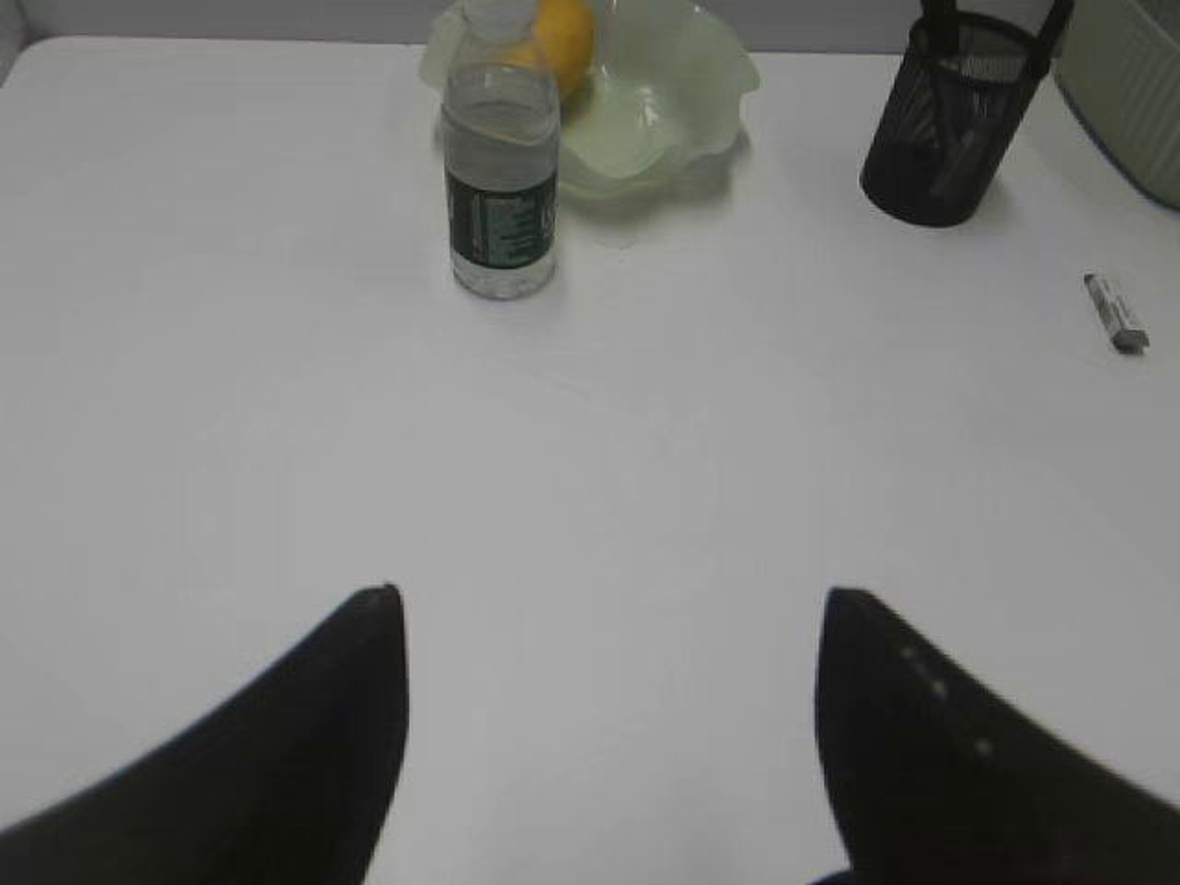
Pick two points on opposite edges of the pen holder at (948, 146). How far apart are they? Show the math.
Physical size ≈ 7.3 cm
Opposite edges: (899, 74), (1018, 122)
Size in the image = sqrt((1018 - 899)^2 + (122 - 74)^2) = 128 px
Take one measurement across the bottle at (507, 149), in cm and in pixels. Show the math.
Physical size ≈ 5.5 cm
Opposite edges: (445, 149), (557, 149)
Size in the image = 557 - 445 = 112 px
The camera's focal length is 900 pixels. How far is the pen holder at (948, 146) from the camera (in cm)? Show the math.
Depth = focal length * physical size / size in the image = 900 * 7.3 / 128 = 51.3 cm
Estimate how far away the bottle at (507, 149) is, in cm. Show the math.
Depth = focal length * physical size / size in the image = 900 * 5.5 / 112 = 44.2 cm
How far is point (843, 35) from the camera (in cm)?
69.8
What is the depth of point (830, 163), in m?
0.615
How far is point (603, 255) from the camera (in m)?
0.539
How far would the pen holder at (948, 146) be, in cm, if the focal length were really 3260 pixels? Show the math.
Depth = focal length * physical size / size in the image = 3260 * 7.3 / 128 = 185.9 cm
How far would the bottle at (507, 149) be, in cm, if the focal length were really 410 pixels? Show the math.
Depth = focal length * physical size / size in the image = 410 * 5.5 / 112 = 20.1 cm
